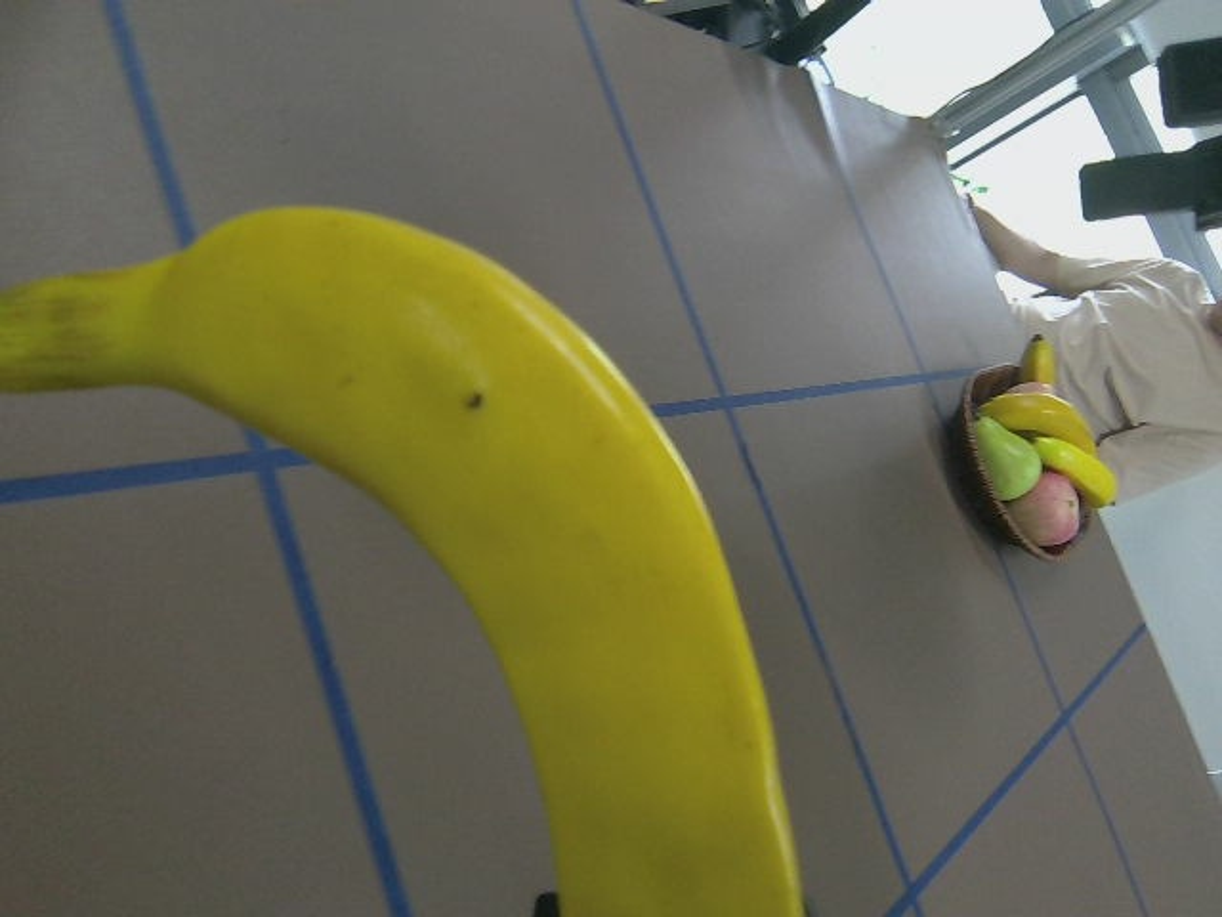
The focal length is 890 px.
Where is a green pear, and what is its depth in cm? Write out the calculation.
Pixel: (1012, 459)
Edges: (989, 417), (1026, 492)
Apparent span = √((1026 − 989)² + (492 − 417)²) = 84 px
Physical span ≈ 8.8 cm
Distance = focal length × physical span ÷ apparent span = 890 × 8.8 ÷ 84 = 93.2 cm
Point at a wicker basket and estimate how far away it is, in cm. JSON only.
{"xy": [995, 381], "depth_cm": 105.2}
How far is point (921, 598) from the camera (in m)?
0.830
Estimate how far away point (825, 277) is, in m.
0.922
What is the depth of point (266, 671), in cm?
39.7
